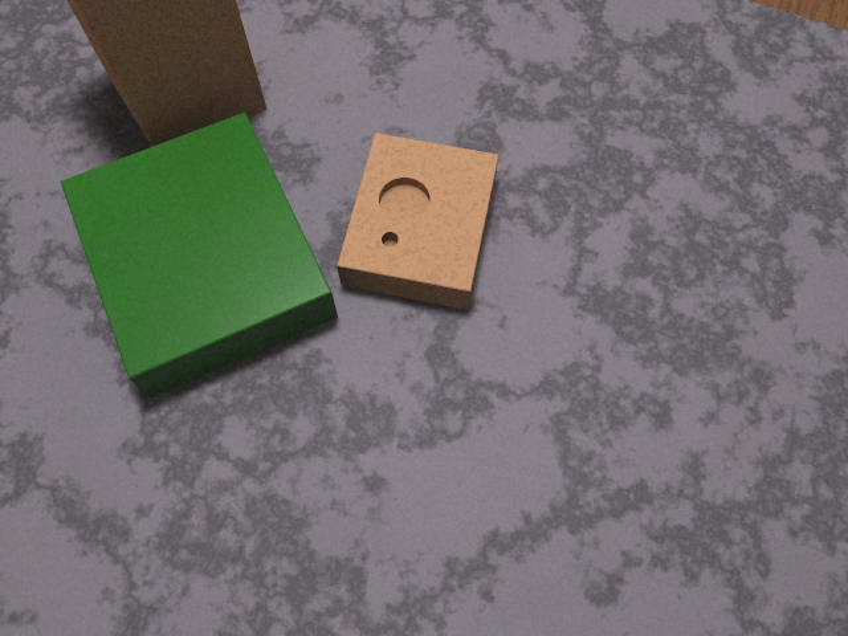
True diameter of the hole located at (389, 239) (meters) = 0.01
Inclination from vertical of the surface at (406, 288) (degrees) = 0
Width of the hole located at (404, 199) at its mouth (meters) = 0.03
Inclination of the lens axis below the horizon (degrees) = 67
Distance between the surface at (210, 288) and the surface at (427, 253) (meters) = 0.12
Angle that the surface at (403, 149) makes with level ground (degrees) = 0
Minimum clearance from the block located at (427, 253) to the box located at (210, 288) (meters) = 0.01
